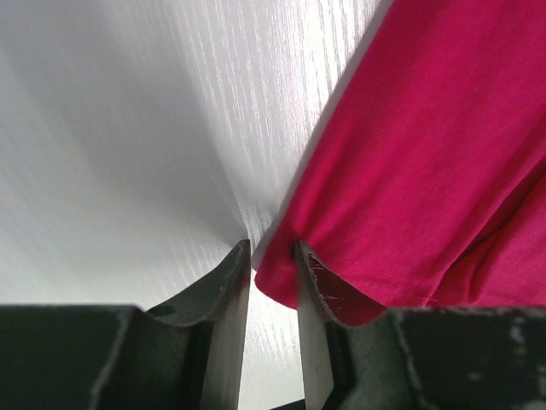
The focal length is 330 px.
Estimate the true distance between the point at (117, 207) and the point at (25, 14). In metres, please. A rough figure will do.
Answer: Somewhere around 0.06 m.
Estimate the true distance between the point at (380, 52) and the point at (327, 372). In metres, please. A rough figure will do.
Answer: Somewhere around 0.10 m.
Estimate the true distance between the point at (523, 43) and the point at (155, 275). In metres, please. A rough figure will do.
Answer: Somewhere around 0.17 m.
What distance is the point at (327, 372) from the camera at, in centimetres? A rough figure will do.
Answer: The camera is 6 cm from the point at (327, 372).
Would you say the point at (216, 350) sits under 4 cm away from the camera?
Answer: no
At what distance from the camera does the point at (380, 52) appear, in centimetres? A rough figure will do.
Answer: It's 11 cm away.
